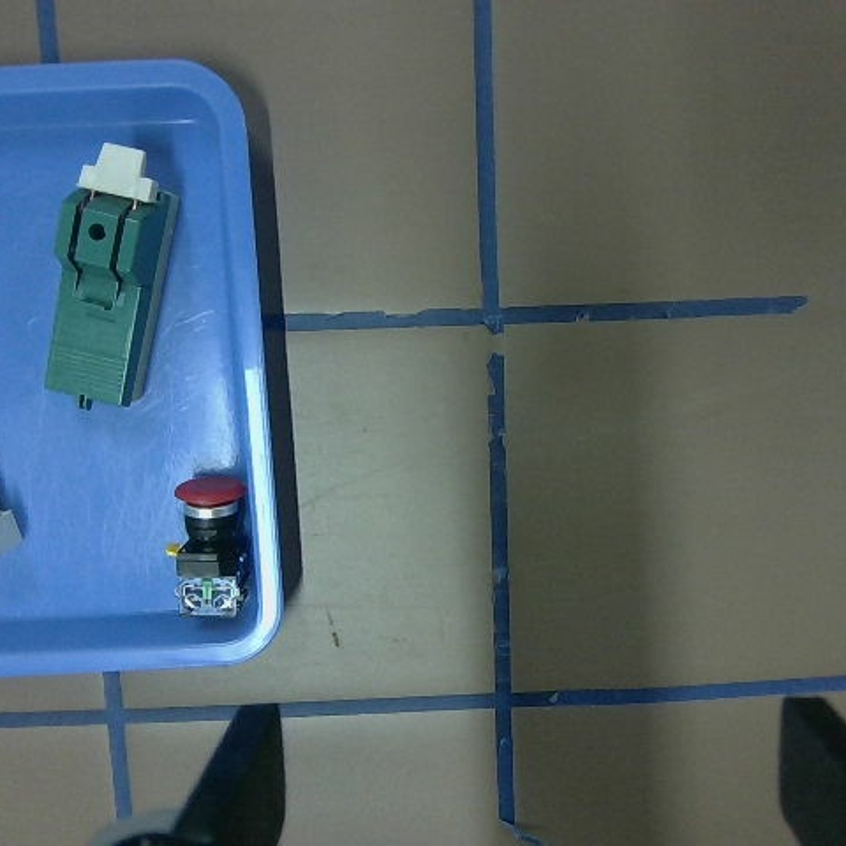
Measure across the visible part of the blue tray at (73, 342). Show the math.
Actual size ≈ 33.2 cm
Endpoints: (61, 66), (88, 670)
Apparent size = √((88 - 61)² + (670 - 66)²) = 605 px
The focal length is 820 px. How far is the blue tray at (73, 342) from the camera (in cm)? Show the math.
Depth = focal length · actual size / apparent size = 820 · 33.2 / 605 = 45.0 cm
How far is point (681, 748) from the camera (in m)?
0.517
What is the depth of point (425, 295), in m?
0.472
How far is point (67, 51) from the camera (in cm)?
44.7
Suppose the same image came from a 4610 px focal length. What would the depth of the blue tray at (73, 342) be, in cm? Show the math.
Depth = focal length · actual size / apparent size = 4610 · 33.2 / 605 = 253.0 cm
